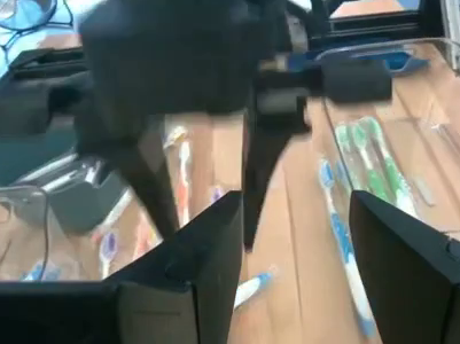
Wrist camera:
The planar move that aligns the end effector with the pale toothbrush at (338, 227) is 5.9 cm to the right and 15.0 cm down.
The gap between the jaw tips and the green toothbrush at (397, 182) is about 31.5 cm.
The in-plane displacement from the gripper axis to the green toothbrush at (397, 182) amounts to 12.7 cm to the right and 12.2 cm down.
